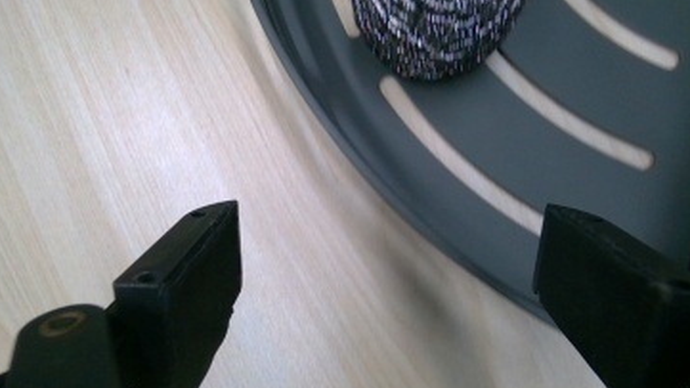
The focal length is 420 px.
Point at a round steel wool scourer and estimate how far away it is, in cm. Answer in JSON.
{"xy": [436, 12], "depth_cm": 13.0}
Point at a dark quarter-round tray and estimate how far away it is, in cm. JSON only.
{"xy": [629, 174], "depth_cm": 16.0}
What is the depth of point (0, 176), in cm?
17.9
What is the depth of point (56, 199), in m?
0.18
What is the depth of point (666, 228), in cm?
15.8
